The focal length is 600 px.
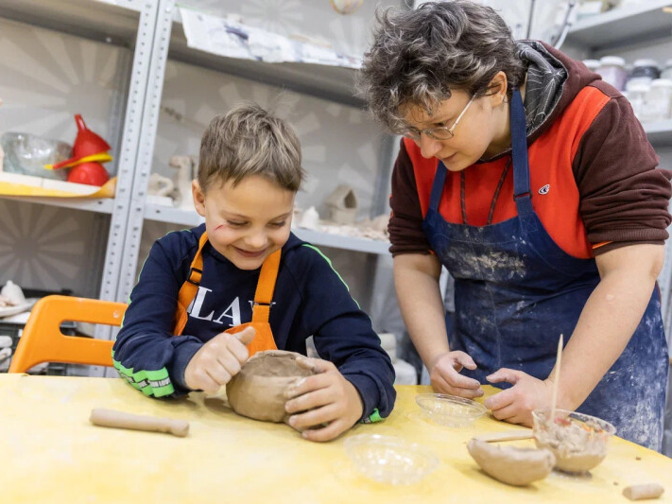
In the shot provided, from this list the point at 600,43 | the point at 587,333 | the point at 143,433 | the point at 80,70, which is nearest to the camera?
the point at 143,433

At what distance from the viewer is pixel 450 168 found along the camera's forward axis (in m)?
1.15

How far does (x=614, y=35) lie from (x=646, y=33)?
14 centimetres

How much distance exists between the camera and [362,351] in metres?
1.02

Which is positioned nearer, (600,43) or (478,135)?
(478,135)

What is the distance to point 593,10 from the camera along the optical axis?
9.49 ft

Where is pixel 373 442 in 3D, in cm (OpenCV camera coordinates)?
(5, 23, 73)

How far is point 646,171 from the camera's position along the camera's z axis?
1.04 metres

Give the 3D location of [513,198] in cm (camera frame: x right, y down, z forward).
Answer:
(35, -11, 118)

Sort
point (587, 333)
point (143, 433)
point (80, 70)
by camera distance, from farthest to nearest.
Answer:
point (80, 70)
point (587, 333)
point (143, 433)

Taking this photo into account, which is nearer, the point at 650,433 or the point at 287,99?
the point at 650,433

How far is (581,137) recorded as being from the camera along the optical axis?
3.53 ft

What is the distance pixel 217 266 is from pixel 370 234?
1350 millimetres

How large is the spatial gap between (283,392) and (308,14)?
2.31 metres

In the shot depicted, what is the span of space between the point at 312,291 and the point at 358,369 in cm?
23

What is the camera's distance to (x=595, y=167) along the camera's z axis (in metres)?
1.06

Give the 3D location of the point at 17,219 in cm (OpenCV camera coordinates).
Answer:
(-120, -12, 225)

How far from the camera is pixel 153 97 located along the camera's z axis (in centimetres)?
191

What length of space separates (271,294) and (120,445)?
1.59ft

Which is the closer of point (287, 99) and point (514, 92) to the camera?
point (514, 92)

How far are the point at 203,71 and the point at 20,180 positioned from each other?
1.00m

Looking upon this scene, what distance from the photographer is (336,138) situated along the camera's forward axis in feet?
9.31

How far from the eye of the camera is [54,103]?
7.40 ft
